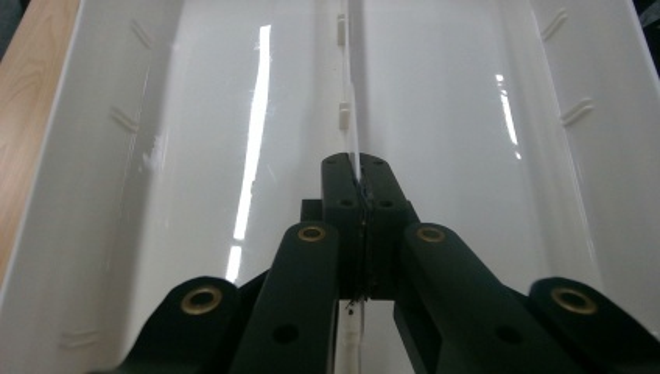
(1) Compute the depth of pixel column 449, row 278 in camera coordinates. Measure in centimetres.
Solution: Pixel column 449, row 278 sits about 6.8 centimetres away.
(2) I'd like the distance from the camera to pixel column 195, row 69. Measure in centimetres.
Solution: It's about 21.5 centimetres away.
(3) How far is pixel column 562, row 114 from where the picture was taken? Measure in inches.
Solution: The camera is 7.5 inches from pixel column 562, row 114.
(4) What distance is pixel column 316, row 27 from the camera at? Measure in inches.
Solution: I'd say 8.7 inches.
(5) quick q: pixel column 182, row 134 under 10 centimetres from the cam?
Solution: no
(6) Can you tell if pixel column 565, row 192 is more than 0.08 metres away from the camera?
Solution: yes
